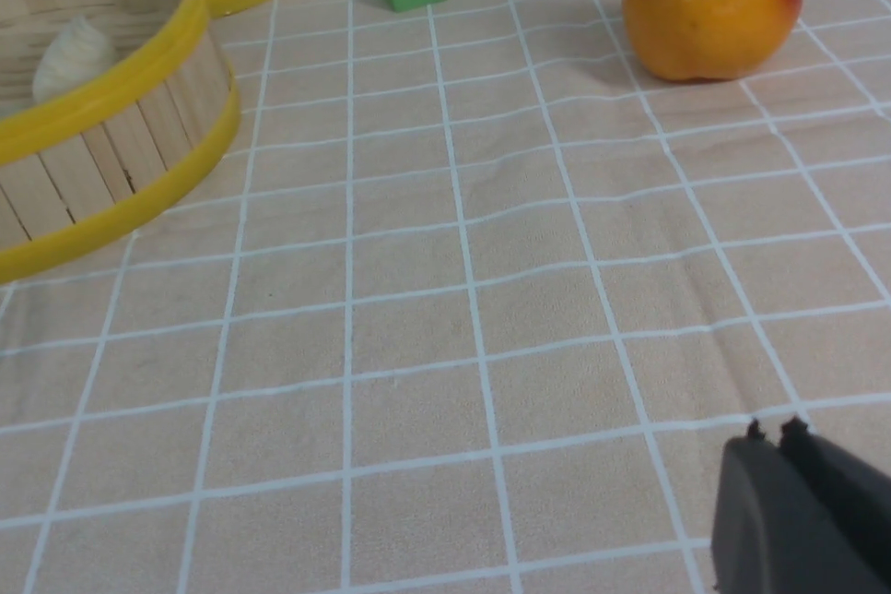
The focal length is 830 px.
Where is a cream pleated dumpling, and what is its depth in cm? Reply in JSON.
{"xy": [79, 56], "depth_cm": 41.2}
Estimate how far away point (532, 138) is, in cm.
39.4
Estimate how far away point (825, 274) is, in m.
0.31
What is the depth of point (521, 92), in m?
0.43
